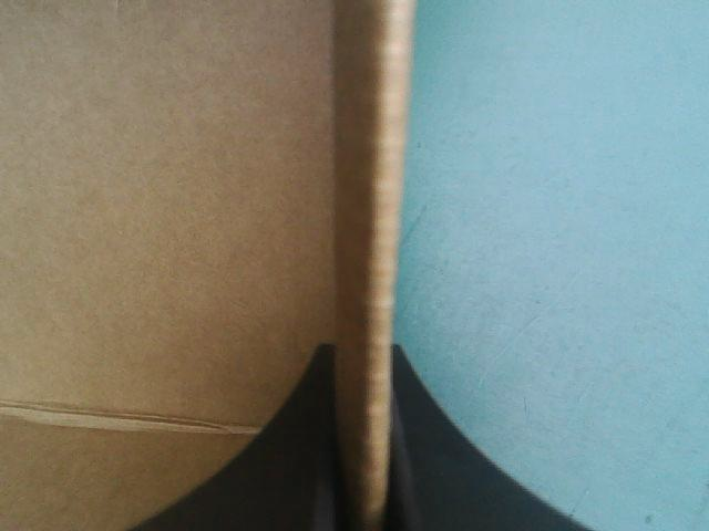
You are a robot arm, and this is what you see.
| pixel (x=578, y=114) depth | 12.6 inches |
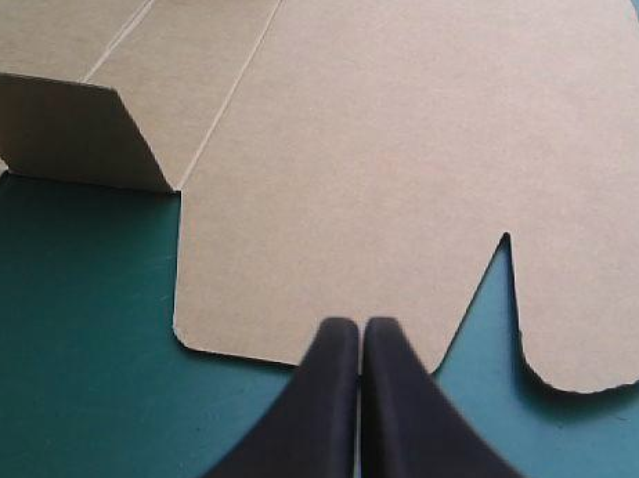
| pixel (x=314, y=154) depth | 15.8 inches |
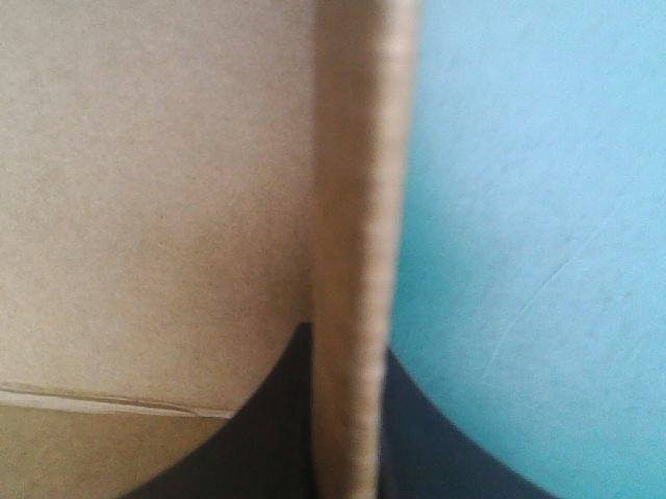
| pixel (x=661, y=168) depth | 7.3 inches |
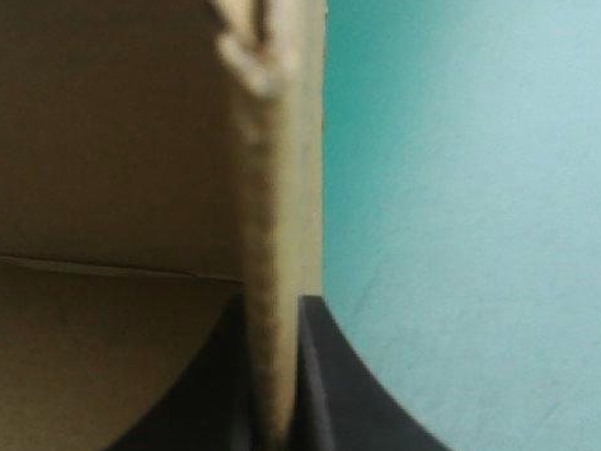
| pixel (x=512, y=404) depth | 9.8 inches |
